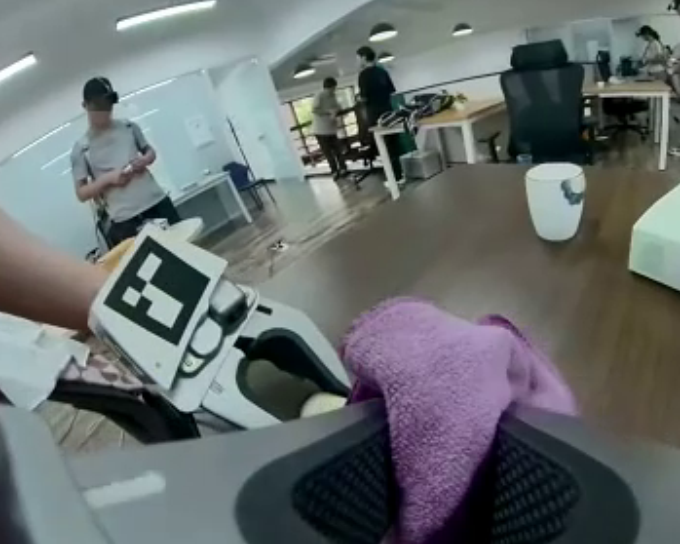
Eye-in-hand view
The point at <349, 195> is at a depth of 376 cm.
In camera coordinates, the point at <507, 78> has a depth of 139 cm.
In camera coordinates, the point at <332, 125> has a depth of 442 cm.
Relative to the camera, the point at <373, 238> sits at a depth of 54 cm.
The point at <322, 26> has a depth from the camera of 340 cm.
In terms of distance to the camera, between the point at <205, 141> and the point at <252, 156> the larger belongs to the point at <252, 156>.
